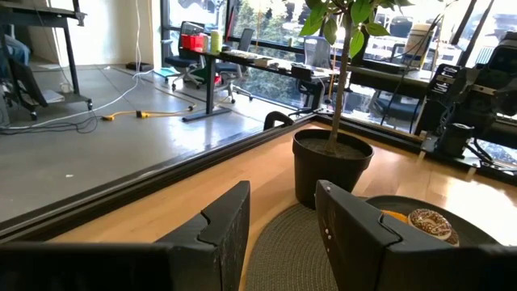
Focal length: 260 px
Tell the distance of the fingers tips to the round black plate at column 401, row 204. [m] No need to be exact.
0.37 metres, roughly.
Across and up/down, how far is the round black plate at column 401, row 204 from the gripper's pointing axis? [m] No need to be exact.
It's 0.21 metres right and 0.17 metres down in the gripper's frame.
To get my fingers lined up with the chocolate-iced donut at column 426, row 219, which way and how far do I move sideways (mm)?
Approximately 205 millimetres right.
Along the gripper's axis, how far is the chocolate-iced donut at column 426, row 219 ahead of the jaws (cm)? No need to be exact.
That'd be 19 centimetres.
